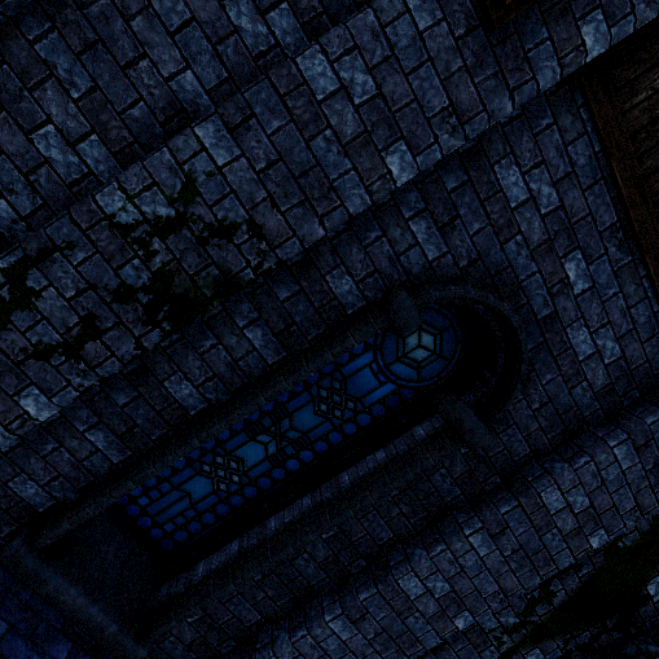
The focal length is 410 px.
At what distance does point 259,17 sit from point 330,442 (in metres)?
3.42

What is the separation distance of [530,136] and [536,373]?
6.32 ft

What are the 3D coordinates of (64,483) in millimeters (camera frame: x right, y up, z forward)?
(-2144, -1249, 3386)

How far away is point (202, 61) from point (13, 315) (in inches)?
80.8

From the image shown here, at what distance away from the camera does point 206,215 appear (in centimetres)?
271

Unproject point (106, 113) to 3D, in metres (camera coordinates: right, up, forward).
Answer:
(-1.44, 1.40, 2.76)

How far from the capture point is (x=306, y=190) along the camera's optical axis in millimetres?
2734

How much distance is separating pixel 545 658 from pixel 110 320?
5.72 metres

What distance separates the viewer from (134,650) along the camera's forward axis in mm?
3512

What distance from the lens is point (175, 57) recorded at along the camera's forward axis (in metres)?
2.72

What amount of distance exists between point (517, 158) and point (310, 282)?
182 cm

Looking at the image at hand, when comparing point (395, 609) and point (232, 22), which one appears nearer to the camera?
point (232, 22)

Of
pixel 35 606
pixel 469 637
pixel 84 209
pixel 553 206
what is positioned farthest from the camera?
pixel 469 637

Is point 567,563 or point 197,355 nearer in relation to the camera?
point 197,355

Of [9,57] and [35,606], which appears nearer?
[9,57]

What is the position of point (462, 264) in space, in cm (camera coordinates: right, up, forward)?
(106, 51, 327)

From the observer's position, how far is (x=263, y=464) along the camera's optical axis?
13.2 ft

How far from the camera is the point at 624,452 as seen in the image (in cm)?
357

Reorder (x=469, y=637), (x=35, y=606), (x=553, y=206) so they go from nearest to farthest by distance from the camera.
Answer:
(x=553, y=206), (x=35, y=606), (x=469, y=637)

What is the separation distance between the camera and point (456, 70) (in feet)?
8.67

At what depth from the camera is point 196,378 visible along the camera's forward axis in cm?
328

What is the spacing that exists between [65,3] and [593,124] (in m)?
3.64

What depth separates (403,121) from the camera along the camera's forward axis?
269 cm
